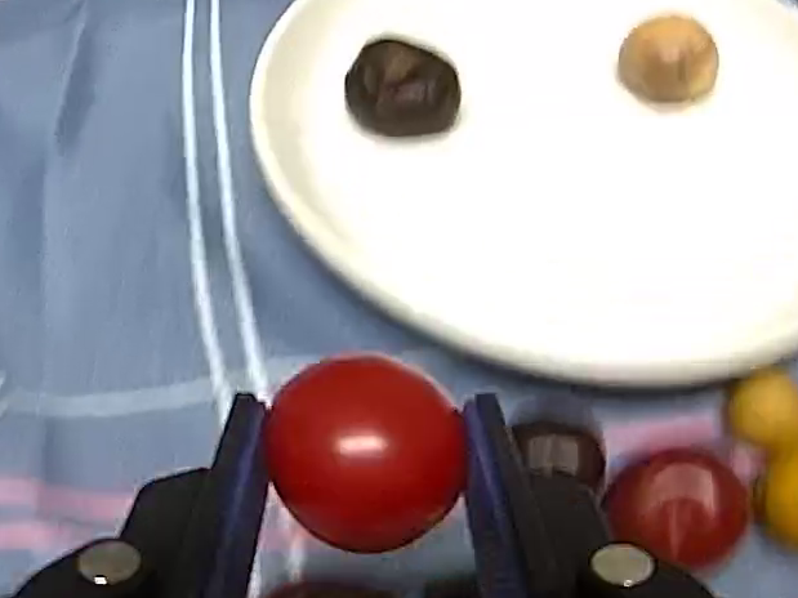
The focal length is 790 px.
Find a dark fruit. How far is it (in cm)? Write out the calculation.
Pixel: (402, 88)
Edges: (344, 89), (459, 89)
Apparent size = 459 - 344 = 115 px
Physical size ≈ 4.4 cm
Distance from the camera = focal length * physical size / apparent size = 790 * 4.4 / 115 = 30.2 cm
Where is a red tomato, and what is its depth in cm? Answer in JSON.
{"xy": [364, 453], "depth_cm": 10.8}
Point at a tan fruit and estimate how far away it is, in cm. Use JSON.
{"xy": [669, 59], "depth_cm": 30.7}
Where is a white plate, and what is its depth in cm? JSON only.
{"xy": [573, 285], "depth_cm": 26.2}
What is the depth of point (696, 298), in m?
0.255
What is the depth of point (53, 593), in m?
0.070
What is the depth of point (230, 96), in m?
0.341
